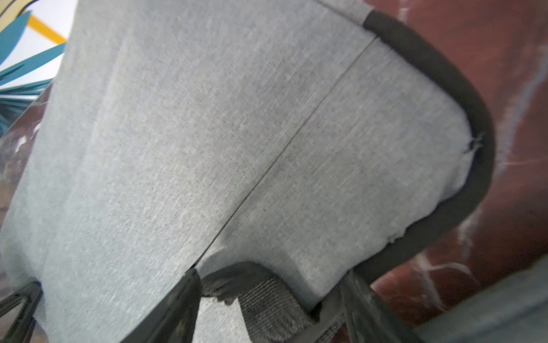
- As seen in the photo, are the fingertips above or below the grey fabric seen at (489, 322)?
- above
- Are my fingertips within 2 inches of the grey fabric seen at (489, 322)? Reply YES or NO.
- NO
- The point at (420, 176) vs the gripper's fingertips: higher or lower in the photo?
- higher
